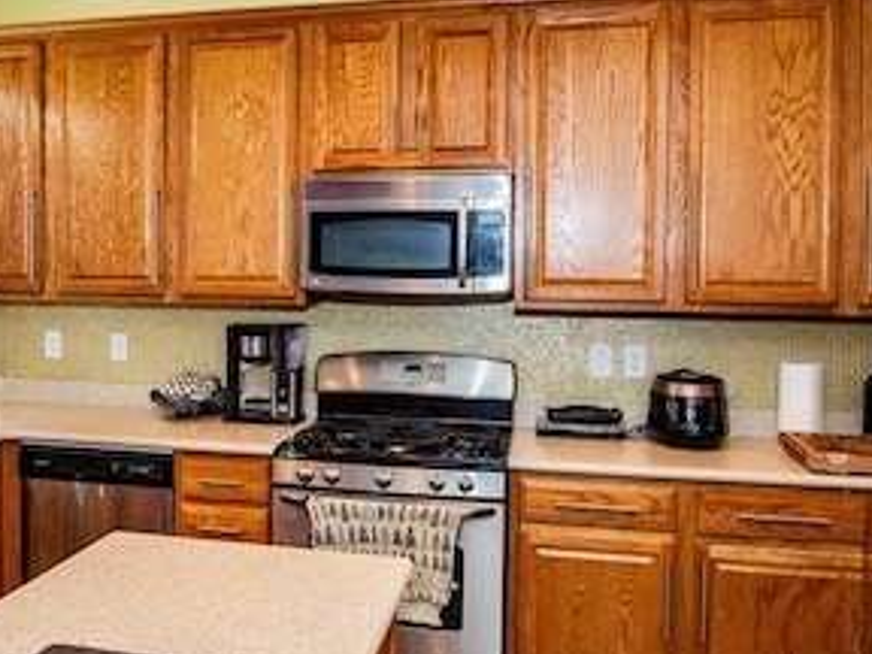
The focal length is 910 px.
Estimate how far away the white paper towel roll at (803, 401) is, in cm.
304.7
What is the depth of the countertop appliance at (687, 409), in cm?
300.8
